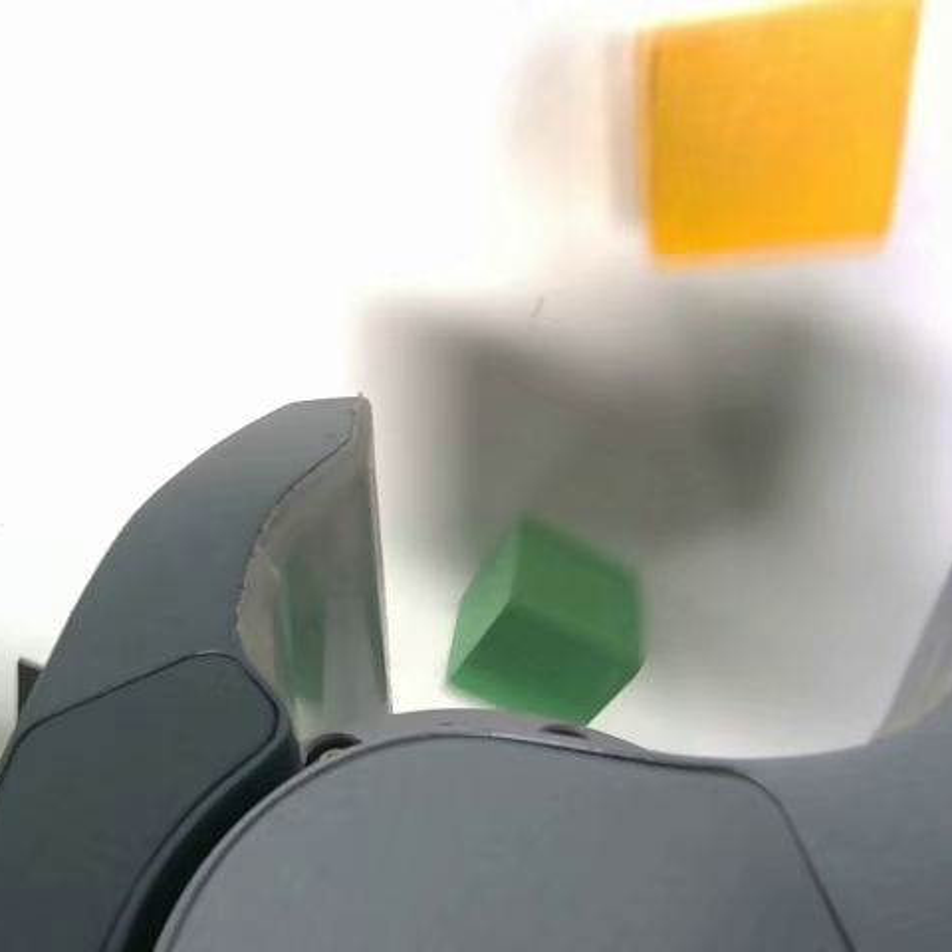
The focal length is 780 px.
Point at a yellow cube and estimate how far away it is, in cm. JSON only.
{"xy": [776, 129], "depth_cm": 13.2}
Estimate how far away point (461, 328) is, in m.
0.20
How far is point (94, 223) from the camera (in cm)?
21.3
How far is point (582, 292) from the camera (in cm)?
19.3
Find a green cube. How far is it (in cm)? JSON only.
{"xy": [548, 621], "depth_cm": 20.2}
